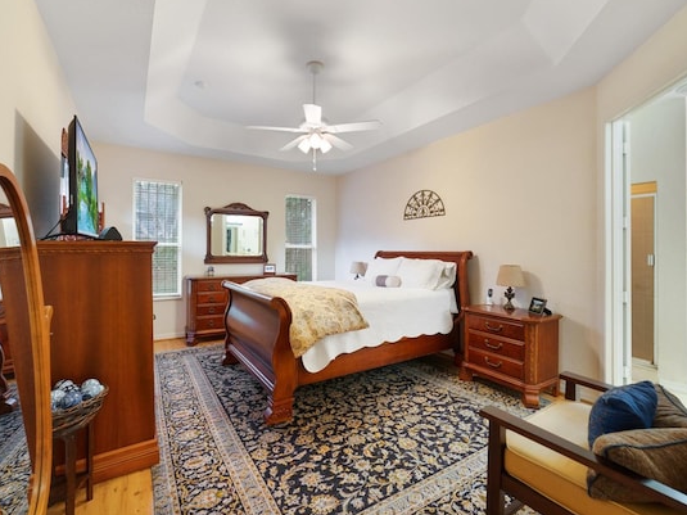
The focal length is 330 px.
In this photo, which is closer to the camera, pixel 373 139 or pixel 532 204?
pixel 532 204

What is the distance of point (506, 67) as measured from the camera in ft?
9.14

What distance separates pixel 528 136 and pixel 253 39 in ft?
8.76

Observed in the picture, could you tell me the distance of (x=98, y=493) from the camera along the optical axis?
1.72 meters

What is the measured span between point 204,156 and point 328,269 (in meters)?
2.78

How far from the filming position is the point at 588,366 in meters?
2.82

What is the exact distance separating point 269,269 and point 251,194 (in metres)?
1.24

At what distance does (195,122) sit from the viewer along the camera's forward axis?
13.9 ft

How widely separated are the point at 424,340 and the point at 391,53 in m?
2.72

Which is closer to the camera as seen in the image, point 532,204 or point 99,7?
point 99,7

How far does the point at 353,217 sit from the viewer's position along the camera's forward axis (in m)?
5.79

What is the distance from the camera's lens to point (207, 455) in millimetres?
2059

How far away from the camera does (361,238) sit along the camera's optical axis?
5.60m

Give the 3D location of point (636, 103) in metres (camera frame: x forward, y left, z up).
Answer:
(2.32, -2.05, 1.08)

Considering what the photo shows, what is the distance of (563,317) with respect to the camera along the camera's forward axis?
299cm

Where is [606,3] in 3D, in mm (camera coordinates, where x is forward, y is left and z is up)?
(1904, -1512, 1461)

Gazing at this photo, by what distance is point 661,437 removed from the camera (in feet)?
3.35

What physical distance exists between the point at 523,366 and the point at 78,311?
3.14 m

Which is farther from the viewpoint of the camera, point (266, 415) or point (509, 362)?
point (509, 362)

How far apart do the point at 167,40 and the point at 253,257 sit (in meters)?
3.37

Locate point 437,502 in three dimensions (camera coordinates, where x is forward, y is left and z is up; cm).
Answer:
(167, -47, -123)

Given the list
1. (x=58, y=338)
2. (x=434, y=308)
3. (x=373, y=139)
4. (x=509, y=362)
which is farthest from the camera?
(x=373, y=139)

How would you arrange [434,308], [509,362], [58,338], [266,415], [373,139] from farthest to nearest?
[373,139]
[434,308]
[509,362]
[266,415]
[58,338]
